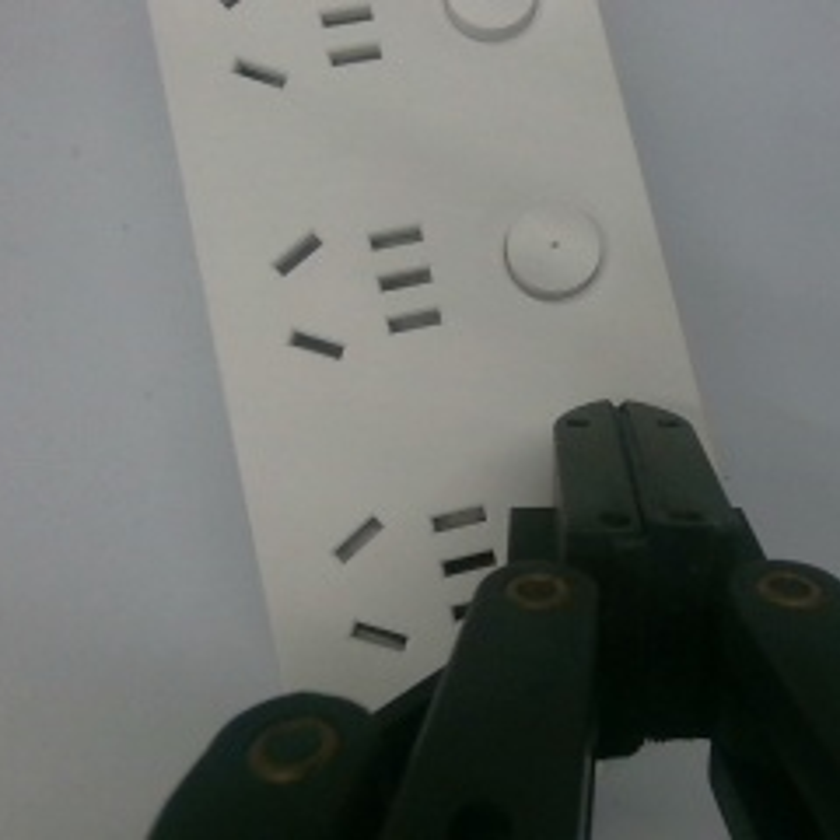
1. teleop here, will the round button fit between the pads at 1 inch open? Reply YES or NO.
YES.
